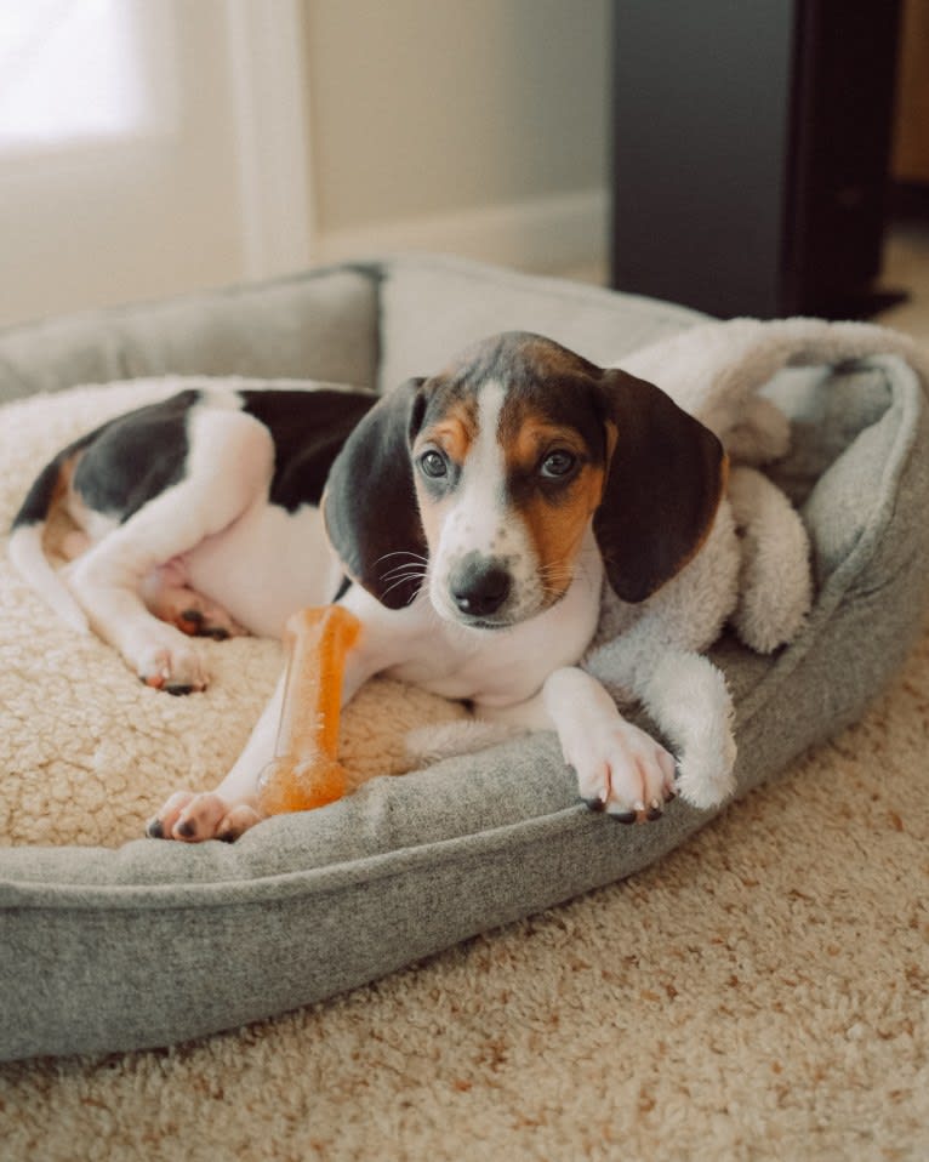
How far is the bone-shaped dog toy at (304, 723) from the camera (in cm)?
65.4
